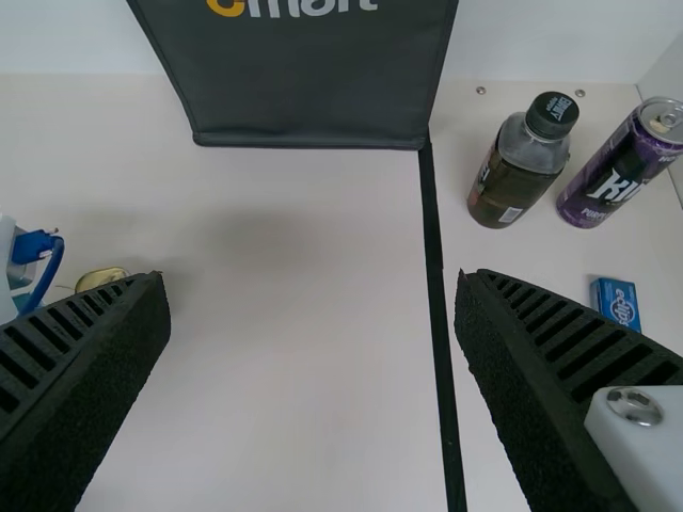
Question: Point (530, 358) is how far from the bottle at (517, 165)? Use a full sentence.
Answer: The distance from the bottle at (517, 165) to point (530, 358) is 13.9 inches.

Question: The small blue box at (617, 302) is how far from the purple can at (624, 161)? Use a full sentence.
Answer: The distance from the purple can at (624, 161) to the small blue box at (617, 302) is 5.8 inches.

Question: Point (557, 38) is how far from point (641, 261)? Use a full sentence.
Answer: The distance from point (641, 261) to point (557, 38) is 11.8 inches.

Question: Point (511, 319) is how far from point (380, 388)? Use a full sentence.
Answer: The distance from point (380, 388) to point (511, 319) is 13.8 inches.

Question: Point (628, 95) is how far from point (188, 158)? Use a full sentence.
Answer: The distance from point (188, 158) to point (628, 95) is 24.1 inches.

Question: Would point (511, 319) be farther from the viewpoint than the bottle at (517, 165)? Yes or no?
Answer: no

